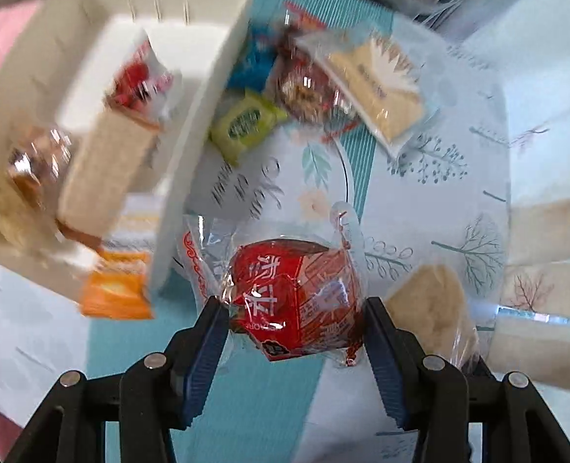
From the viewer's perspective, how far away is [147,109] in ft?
0.720

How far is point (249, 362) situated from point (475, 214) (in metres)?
0.305

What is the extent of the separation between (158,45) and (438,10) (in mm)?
506

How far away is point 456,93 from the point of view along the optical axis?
33.0 centimetres

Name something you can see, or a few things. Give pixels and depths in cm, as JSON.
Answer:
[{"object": "leaf-and-tree printed tablecloth", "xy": [440, 170], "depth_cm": 31.1}, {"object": "white rectangular plastic bin", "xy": [194, 126], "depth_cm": 19.7}]

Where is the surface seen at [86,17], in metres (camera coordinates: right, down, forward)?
(-0.257, -0.272, 0.250)

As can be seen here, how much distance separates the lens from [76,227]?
220 millimetres

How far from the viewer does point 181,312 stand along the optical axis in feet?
0.844

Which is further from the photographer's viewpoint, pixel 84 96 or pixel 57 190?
pixel 84 96

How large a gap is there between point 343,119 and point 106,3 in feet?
1.080

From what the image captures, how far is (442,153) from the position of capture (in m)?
0.314

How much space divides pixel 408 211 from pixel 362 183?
59mm

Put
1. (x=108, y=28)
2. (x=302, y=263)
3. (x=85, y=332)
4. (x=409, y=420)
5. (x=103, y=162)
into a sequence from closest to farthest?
1. (x=409, y=420)
2. (x=302, y=263)
3. (x=103, y=162)
4. (x=85, y=332)
5. (x=108, y=28)

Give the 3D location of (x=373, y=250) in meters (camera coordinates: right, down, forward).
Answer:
(0.087, 0.019, 0.289)

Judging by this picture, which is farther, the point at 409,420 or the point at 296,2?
the point at 296,2

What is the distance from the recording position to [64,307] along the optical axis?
0.780 feet

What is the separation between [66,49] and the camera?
0.818 ft

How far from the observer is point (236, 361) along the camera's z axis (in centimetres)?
26.0
